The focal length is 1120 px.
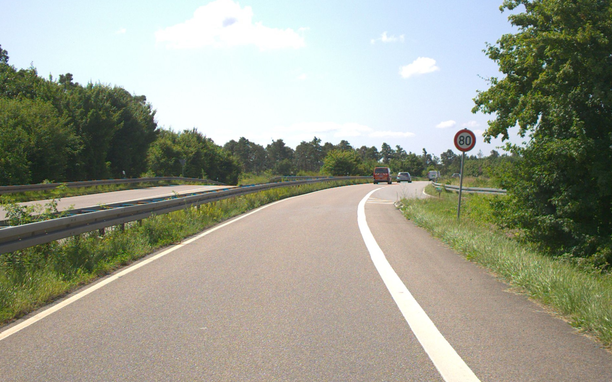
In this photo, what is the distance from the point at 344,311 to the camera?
12142mm

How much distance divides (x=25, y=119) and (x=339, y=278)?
52.1 m

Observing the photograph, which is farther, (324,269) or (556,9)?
(556,9)

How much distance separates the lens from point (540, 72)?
22.1 meters

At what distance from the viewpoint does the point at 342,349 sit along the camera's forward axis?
956cm

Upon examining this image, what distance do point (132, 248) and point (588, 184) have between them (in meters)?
8.55

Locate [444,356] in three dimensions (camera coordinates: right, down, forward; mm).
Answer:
(1137, 1354, 9269)

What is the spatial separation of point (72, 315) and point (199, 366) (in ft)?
10.8

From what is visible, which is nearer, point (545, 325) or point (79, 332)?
point (79, 332)

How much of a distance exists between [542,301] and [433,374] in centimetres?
513

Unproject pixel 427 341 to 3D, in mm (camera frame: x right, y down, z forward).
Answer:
(1083, 1338, 10040)

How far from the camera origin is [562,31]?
2017 cm

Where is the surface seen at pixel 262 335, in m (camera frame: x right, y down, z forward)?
(-0.40, 1.31, 10.29)

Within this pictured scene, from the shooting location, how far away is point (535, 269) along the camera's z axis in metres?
15.1

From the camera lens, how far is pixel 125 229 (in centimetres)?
1951

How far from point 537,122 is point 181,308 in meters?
11.3

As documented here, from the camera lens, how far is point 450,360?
9.08m

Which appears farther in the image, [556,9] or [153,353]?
[556,9]

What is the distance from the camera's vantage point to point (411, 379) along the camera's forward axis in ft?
27.0

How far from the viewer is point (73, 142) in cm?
7451

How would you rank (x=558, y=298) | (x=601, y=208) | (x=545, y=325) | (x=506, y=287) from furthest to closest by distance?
(x=601, y=208) > (x=506, y=287) > (x=558, y=298) > (x=545, y=325)

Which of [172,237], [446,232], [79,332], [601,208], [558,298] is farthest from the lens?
[446,232]

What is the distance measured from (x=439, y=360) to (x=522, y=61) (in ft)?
47.2
